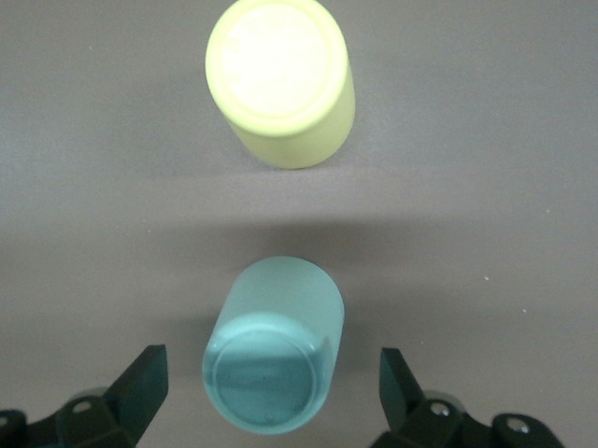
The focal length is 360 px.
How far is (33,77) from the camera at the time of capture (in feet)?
0.75

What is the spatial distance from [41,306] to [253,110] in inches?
8.44

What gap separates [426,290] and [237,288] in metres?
0.12

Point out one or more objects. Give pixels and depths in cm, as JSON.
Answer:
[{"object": "yellow cup", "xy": [280, 80], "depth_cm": 13.9}]

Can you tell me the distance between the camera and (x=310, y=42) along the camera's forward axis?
5.36 inches

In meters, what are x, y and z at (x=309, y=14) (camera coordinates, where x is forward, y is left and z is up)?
(0.134, -0.003, 0.079)

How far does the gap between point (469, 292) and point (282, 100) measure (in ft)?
0.56

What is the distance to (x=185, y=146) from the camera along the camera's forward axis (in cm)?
22.7

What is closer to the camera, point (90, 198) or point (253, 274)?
point (253, 274)

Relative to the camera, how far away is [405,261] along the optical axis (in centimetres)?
22.7

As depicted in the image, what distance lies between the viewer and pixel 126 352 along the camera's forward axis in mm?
245

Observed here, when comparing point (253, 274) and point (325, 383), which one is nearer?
point (325, 383)

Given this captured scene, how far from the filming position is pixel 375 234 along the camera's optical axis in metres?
0.23

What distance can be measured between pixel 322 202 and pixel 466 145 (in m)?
0.09

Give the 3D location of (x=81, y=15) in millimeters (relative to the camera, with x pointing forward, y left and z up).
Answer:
(222, 136, 130)

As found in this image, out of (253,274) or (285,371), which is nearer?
(285,371)

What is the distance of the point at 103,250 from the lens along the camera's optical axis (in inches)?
9.36

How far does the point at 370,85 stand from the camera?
21.7cm
